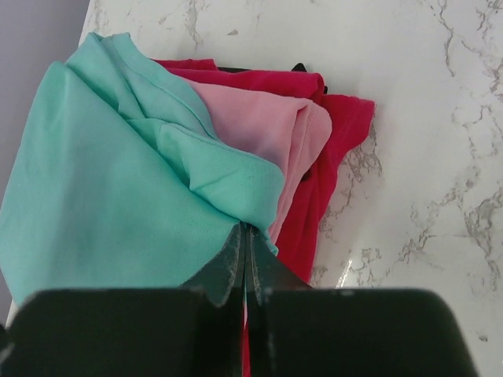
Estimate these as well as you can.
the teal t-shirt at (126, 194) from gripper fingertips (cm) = 7
